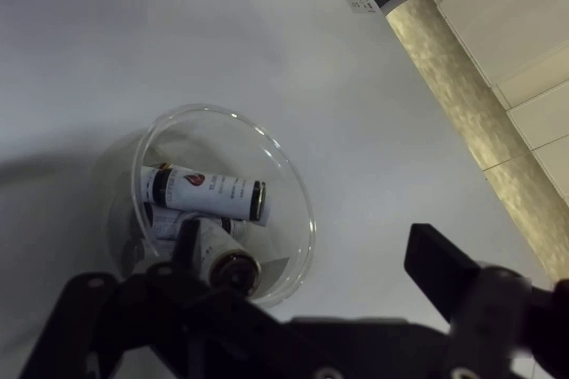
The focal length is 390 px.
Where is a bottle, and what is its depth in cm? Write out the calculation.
Position in the image: (181, 188)
Edges: (200, 211), (207, 173)
Apparent span = √((207 − 200)² + (211 − 173)²) = 39 px
Physical span ≈ 2.3 cm
Distance from the camera = focal length × physical span ÷ apparent span = 390 × 2.3 ÷ 39 = 23.0 cm
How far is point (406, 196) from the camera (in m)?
0.477
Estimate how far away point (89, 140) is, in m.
0.255
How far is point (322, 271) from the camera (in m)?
0.336
